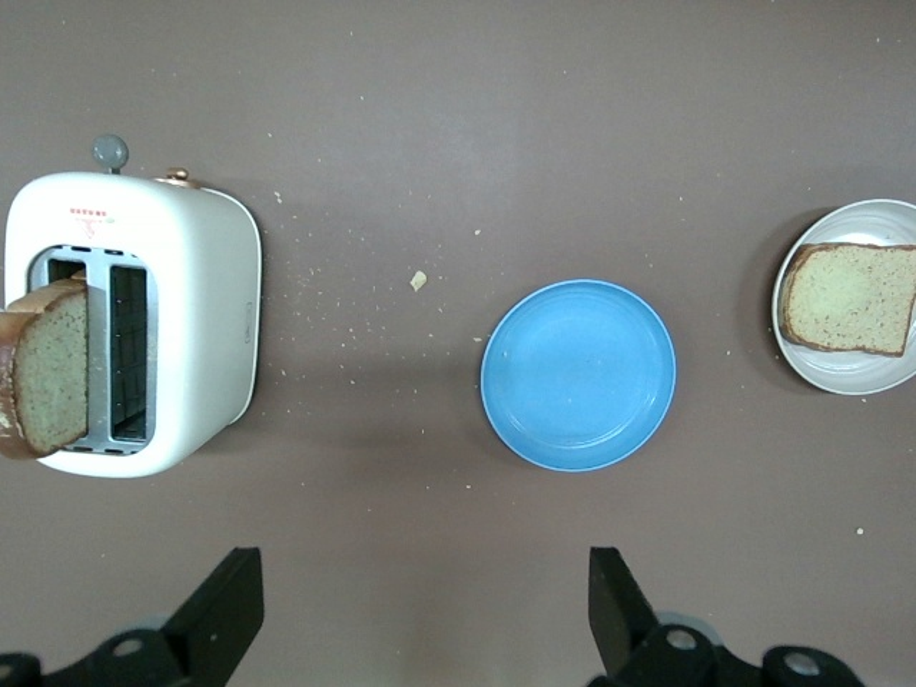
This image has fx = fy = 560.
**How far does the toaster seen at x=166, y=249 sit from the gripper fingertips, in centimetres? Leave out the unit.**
32.2

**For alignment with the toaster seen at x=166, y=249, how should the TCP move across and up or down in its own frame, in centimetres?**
19.6 to the left, 11.2 up

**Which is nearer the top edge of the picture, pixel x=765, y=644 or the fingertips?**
the fingertips

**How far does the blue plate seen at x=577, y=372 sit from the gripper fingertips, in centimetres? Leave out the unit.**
43.2

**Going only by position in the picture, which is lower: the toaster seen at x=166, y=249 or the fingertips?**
the fingertips

